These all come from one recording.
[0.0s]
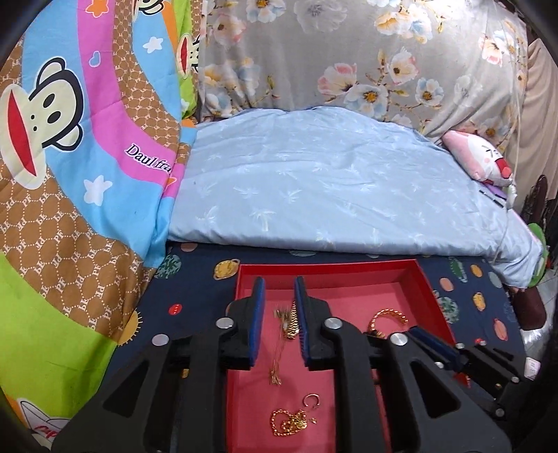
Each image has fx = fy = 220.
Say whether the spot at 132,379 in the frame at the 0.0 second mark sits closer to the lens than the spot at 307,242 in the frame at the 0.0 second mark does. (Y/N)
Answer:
Y
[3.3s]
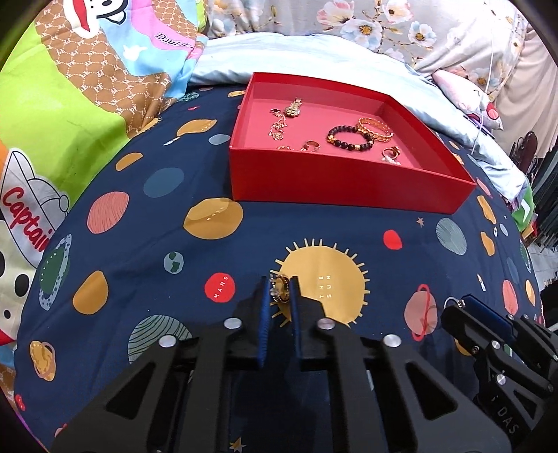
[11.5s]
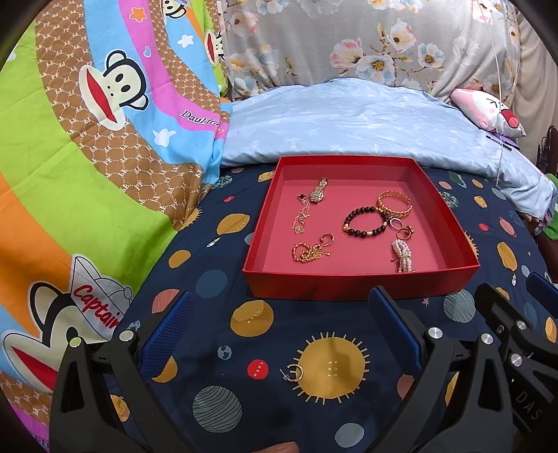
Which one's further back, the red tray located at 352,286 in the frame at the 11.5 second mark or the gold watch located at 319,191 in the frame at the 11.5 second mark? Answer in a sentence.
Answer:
Between the gold watch located at 319,191 in the frame at the 11.5 second mark and the red tray located at 352,286 in the frame at the 11.5 second mark, the one that lies farther from the camera is the gold watch.
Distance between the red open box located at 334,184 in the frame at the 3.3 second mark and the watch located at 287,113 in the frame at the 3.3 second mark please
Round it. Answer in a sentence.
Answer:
The red open box located at 334,184 in the frame at the 3.3 second mark and the watch located at 287,113 in the frame at the 3.3 second mark sit about 17 cm from each other.
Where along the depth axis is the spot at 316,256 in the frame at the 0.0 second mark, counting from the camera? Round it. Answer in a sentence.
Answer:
The spot at 316,256 in the frame at the 0.0 second mark is at a depth of 32 cm.
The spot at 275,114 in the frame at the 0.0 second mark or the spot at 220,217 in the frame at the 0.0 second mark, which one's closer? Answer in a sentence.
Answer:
Depth-wise, of the spot at 220,217 in the frame at the 0.0 second mark and the spot at 275,114 in the frame at the 0.0 second mark, the nearer is the spot at 220,217 in the frame at the 0.0 second mark.
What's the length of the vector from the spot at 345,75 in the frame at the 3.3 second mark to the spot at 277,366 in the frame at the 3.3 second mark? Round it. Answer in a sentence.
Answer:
The spot at 345,75 in the frame at the 3.3 second mark and the spot at 277,366 in the frame at the 3.3 second mark sit about 53 cm from each other.
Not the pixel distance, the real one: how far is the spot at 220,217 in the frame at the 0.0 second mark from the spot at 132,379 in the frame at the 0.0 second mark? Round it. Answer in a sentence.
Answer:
The spot at 132,379 in the frame at the 0.0 second mark lies at a distance from the spot at 220,217 in the frame at the 0.0 second mark of about 30 cm.
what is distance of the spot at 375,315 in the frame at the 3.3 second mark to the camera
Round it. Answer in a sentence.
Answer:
The scene depth at the spot at 375,315 in the frame at the 3.3 second mark is 12 cm.
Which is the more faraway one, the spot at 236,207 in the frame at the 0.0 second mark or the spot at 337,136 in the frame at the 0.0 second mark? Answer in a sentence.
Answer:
Seen from the camera, of the spot at 236,207 in the frame at the 0.0 second mark and the spot at 337,136 in the frame at the 0.0 second mark the further one is the spot at 337,136 in the frame at the 0.0 second mark.
